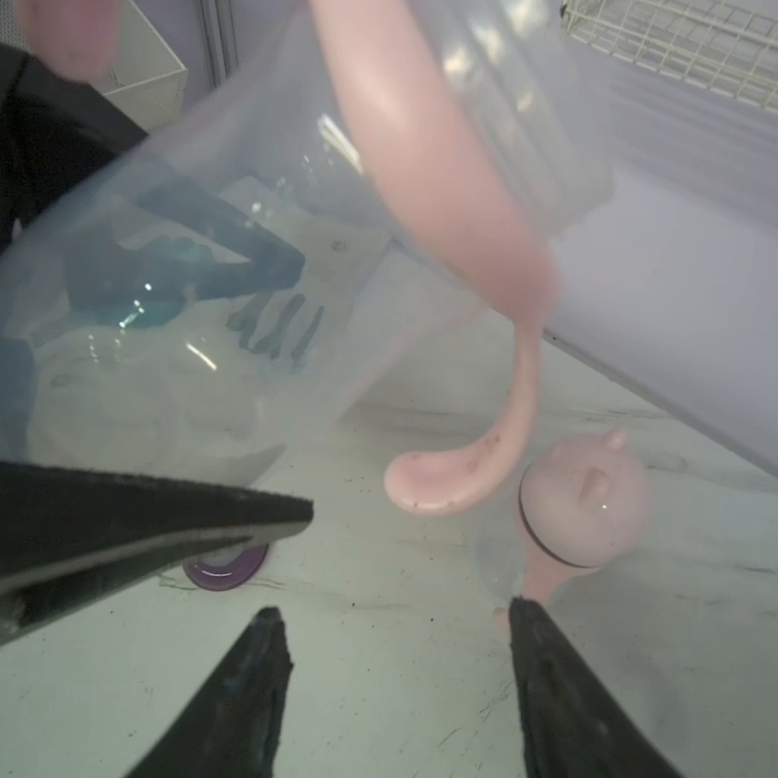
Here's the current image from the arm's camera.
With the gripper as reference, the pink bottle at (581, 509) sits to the right.
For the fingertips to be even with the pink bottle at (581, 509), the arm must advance 4.6 in.
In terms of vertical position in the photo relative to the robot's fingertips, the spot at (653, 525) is further up.
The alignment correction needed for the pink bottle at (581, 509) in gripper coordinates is 3.8 in right and 2.8 in down.
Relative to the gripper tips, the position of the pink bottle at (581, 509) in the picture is higher.
